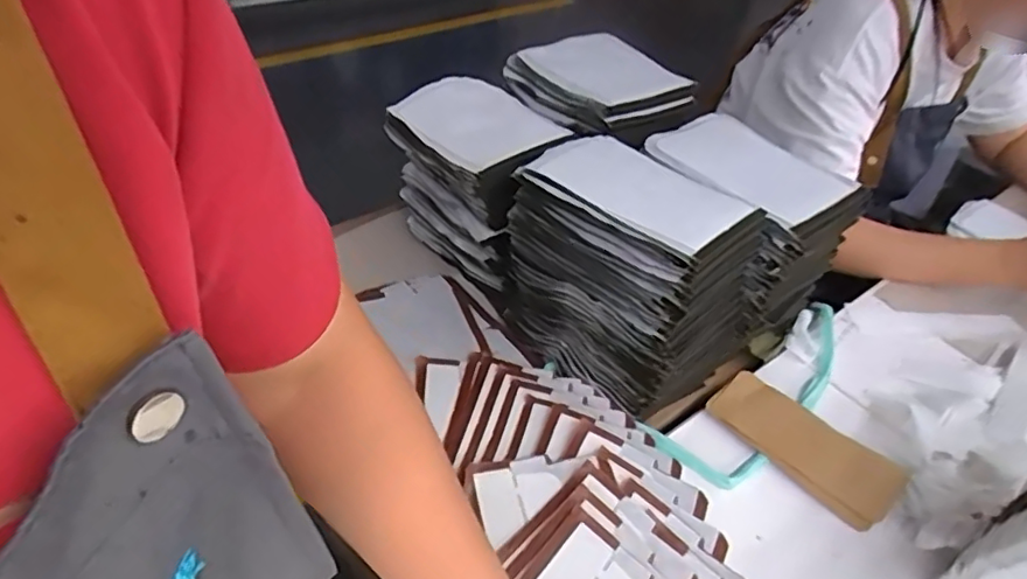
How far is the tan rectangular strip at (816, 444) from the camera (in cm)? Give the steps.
Opposite edges: (723, 387), (892, 507)
Physical size: about 19.0 cm
Size in the image = sqrt((892 - 723)^2 + (507 - 387)^2) = 207 px
Focal length: about 650 px
Depth = focal length * physical size / size in the image = 650 * 19.0 / 207 = 59.7 cm
